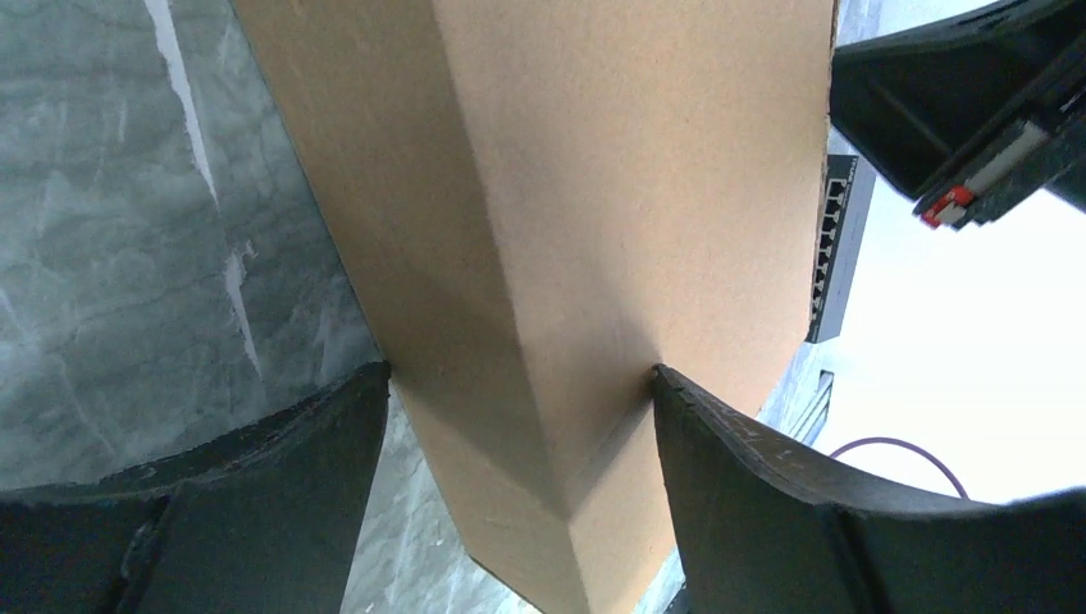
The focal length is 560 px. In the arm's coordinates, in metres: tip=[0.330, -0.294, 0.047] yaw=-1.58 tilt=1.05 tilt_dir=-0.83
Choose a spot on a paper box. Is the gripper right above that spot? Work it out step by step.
Paper box: pixel (576, 232)
Where the gripper would land: (519, 375)
Offset right in the picture ≈ -0.017 m (measured in the arm's xy plane; from this camera angle, the point appears right of the landing spot)
Offset up in the picture ≈ 0.043 m
Picture right, in the arm's axes = (cos(yaw), sin(yaw)) = (cos(-1.58), sin(-1.58)) = (-0.009, -1.000)
Picture up, in the arm's axes = (-sin(yaw), cos(yaw)) = (1.000, -0.009)
Move = offset right * picture right + offset up * picture up = -0.017 * (-0.009, -1.000) + 0.043 * (1.000, -0.009) = (0.043, 0.017) m
New position = tip + move = (0.330, -0.294) + (0.043, 0.017) = (0.373, -0.277) m
Distance to move = sqrt(0.043^2 + 0.017^2) = 0.046 m
Lined up (within 0.02 m)? 0.046 >= 0.02, so no
